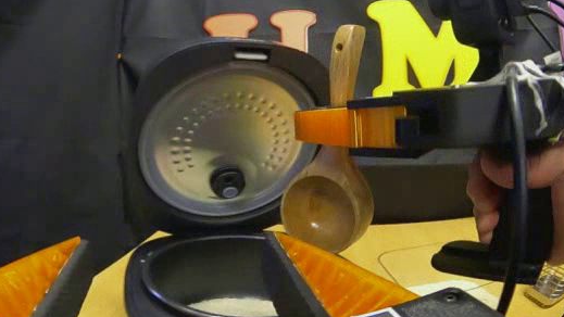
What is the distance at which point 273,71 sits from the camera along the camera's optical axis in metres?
0.307

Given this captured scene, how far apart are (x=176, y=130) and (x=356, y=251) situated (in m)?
0.503

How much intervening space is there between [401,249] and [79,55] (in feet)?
3.183

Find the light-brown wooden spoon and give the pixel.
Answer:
[328,197]

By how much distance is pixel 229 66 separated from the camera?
0.290 metres

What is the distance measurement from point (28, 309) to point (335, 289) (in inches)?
3.92

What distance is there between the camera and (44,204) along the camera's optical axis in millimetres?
763

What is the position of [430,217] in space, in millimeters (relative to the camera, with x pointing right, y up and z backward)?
(389, -183, -826)

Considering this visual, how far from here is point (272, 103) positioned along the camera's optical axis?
1.116ft

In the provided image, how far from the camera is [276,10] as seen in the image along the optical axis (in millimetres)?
844

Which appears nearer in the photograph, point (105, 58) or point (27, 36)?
point (27, 36)

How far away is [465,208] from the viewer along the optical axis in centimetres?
79.9

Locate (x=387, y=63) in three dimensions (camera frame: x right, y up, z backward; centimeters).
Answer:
(26.5, 24.2, -78.2)

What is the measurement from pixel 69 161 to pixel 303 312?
908mm

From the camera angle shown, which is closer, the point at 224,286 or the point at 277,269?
the point at 277,269

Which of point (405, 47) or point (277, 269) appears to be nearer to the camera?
point (277, 269)

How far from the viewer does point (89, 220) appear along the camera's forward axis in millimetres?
881

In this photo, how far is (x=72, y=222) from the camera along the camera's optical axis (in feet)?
2.744
